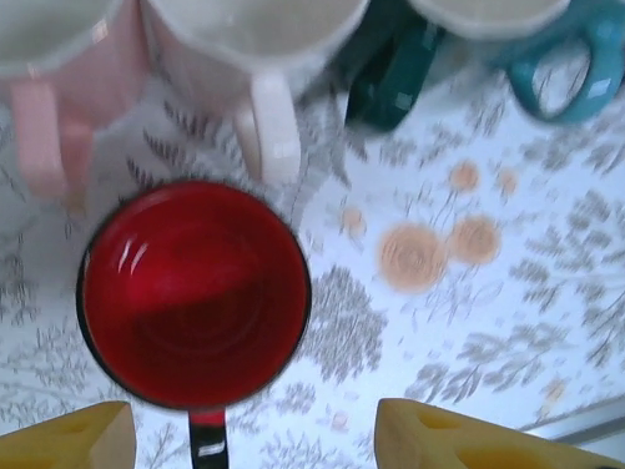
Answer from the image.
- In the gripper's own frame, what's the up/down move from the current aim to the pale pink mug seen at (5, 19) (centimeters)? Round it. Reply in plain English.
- You need 7 centimeters up.
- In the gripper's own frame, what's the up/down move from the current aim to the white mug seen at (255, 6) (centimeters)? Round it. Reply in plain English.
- You need 7 centimeters up.
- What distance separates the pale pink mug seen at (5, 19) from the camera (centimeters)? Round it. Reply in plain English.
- It's 22 centimeters away.
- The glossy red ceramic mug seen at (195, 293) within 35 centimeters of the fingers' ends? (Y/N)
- Y.
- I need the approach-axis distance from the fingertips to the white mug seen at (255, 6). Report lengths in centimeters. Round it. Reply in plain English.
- Close to 22 centimeters.
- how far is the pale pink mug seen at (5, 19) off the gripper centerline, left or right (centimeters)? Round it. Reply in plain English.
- 11 centimeters left, approximately.
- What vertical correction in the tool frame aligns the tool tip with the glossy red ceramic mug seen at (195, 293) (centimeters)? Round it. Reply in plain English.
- It's 6 centimeters down.
